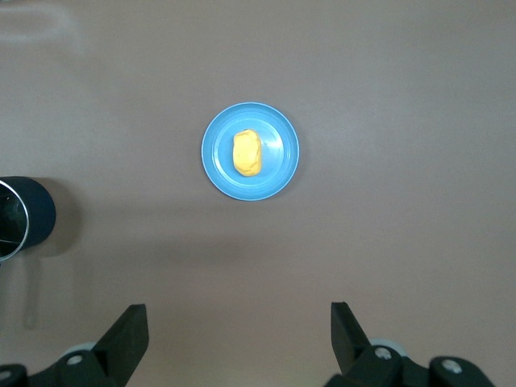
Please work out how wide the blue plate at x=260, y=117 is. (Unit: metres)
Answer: roughly 0.196 m
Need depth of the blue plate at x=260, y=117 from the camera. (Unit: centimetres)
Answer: roughly 63.3 cm
